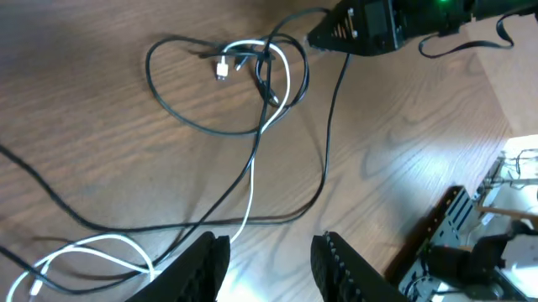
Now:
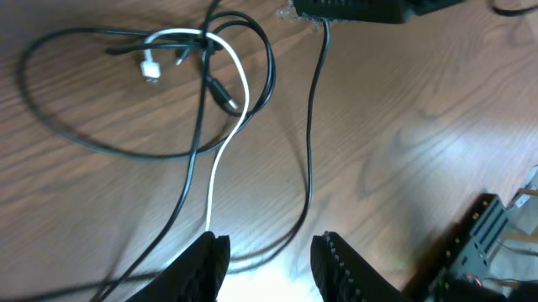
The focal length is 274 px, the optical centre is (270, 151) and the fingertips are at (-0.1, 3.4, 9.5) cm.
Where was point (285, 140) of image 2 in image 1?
[306, 132]
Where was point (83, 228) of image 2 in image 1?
[171, 181]
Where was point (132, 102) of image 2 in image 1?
[206, 92]
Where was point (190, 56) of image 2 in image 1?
[245, 64]
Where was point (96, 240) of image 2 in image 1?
[179, 191]
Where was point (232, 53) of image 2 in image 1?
[284, 59]
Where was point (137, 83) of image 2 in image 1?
[210, 79]
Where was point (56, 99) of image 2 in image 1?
[158, 85]
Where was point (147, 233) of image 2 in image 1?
[214, 190]
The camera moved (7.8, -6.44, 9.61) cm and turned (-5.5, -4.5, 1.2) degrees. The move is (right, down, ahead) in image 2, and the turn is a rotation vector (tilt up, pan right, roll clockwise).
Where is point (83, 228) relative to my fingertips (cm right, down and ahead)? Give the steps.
Same point in image 1: (171, 181)
Lens distortion: small
Without the rotation = (171, 181) rotated by (5.5, 4.5, -1.2) degrees = (196, 156)
Shift in x = 196 - 83 = 113 px
Pixels from centre = 196 - 270 = -74 px
Depth = (focal length * move right - pixels from centre * move ahead) / shift = (274 * 7.8 - (-74) * 9.61) / 113 = (2137.2 - (-711.14)) / 113 = 2848.34 / 113 = 25.2 cm
Right of the camera ≈ -17.5 cm
Down from the camera ≈ 7.2 cm
From the fingertips = (right, down, depth) - fingertips = (-17.5, 7.2, 25.2) - (-0.1, 3.4, 9.5) = (-17.4, 3.8, 15.7) cm
Is that point where the fingertips would close? no
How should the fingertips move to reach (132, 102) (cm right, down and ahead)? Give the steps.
Same point in image 1: (206, 92)
Lens distortion: small
Without the rotation = (206, 92) rotated by (5.5, 4.5, -1.2) degrees = (226, 66)
Shift in x = 226 - 132 = 94 px
Pixels from centre = 226 - 270 = -44 px
Depth = (focal length * move right - pixels from centre * move ahead) / shift = (274 * 7.8 - (-44) * 9.61) / 94 = (2137.2 - (-422.84)) / 94 = 2560.04 / 94 = 27.2 cm
Right of the camera ≈ -13.9 cm
Down from the camera ≈ -4.9 cm
From the fingertips = (right, down, depth) - fingertips = (-13.9, -4.9, 27.2) - (-0.1, 3.4, 9.5) = (-13.8, -8.3, 17.7) cm
Is that point where the fingertips would close? no
